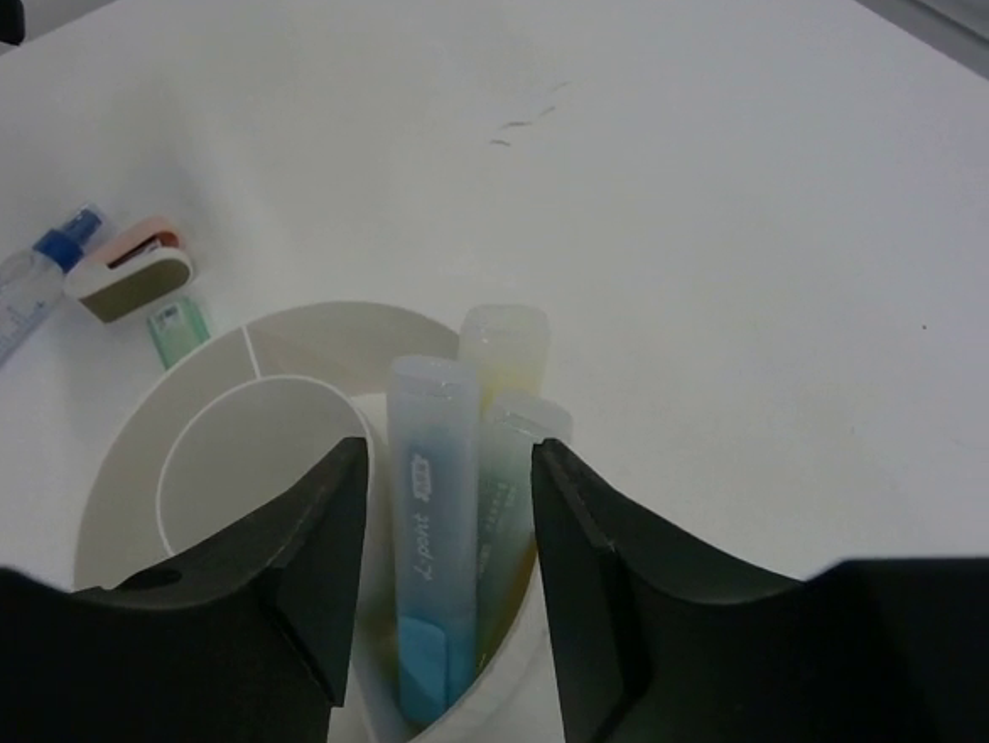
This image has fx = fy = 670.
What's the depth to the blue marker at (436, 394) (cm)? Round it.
16 centimeters
